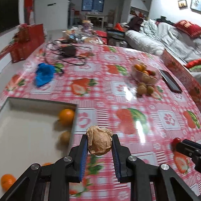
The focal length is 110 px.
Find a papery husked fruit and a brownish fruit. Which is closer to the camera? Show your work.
Papery husked fruit: pixel (99, 143), depth ~ 10.8 cm
Brownish fruit: pixel (65, 137), depth ~ 18.9 cm
Comparison: 10.8 < 18.9
Closer: papery husked fruit
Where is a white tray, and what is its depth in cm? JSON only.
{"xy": [18, 102], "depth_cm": 22.8}
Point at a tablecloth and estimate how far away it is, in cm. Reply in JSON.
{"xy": [120, 95], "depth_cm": 31.3}
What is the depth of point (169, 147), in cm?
21.8
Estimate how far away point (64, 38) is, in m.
0.902
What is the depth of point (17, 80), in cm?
29.5
